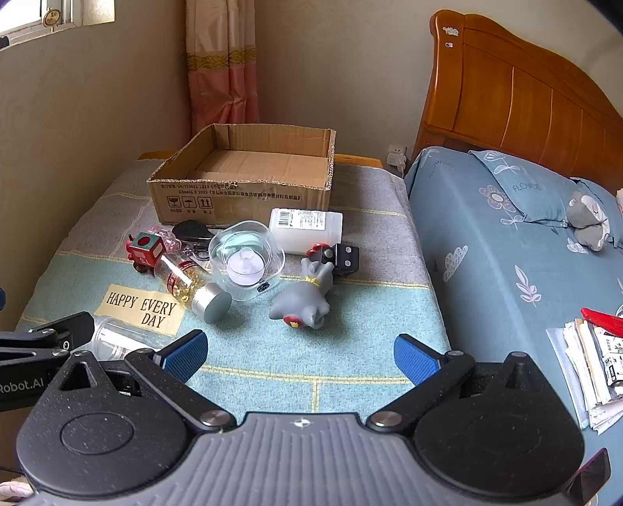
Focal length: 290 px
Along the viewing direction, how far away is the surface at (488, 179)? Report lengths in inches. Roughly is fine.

33 in

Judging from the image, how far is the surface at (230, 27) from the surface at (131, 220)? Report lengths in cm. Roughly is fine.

69 cm

